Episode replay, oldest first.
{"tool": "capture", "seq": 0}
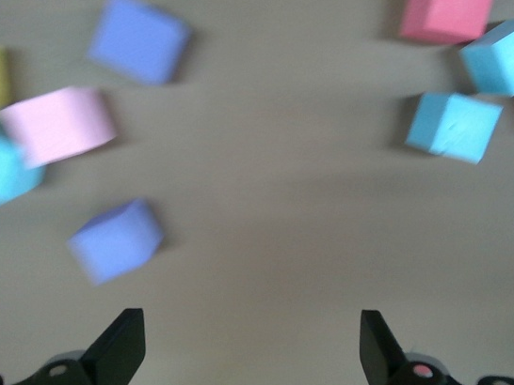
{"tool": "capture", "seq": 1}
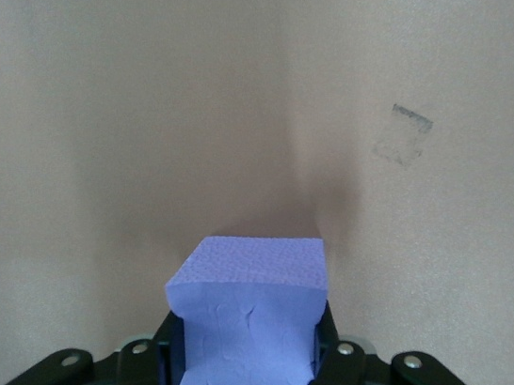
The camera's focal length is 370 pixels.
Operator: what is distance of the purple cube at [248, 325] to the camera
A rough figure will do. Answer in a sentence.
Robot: From the look of it, the purple cube at [248, 325] is 13 cm from the camera.
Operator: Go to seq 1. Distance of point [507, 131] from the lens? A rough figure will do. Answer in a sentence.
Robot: Point [507, 131] lies at roughly 16 cm from the camera.
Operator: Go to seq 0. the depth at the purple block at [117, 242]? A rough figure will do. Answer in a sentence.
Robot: From where the picture was taken, the purple block at [117, 242] is about 39 cm away.
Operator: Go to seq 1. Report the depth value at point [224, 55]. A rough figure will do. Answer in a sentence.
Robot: Measured from the camera, point [224, 55] is 18 cm away.
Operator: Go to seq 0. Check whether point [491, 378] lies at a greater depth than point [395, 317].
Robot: no
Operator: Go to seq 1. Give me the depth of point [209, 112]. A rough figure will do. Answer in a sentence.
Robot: The distance between the lens and point [209, 112] is 18 cm.
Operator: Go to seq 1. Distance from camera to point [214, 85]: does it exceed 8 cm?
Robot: yes
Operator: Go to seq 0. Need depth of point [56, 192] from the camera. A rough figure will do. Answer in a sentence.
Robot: The estimated depth of point [56, 192] from the camera is 44 cm.
